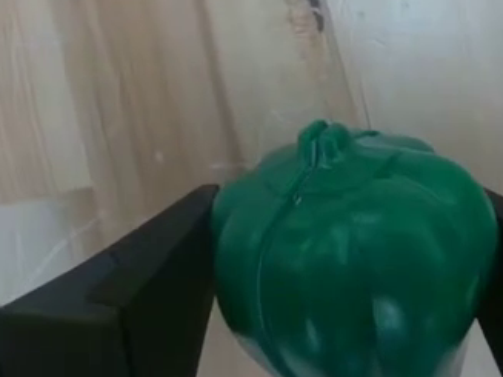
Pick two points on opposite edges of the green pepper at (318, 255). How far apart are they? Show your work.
True span ≈ 4.3 cm
Endpoints: (216, 255), (493, 255)
Apparent span = 493 - 216 = 277 px
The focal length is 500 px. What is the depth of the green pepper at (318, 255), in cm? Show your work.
Distance = focal length · true span / apparent span = 500 · 4.3 / 277 = 7.8 cm
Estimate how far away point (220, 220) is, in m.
0.085
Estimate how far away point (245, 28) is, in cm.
10.8
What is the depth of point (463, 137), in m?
0.106
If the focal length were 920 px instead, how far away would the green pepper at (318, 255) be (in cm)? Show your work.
Distance = focal length · true span / apparent span = 920 · 4.3 / 277 = 14.3 cm
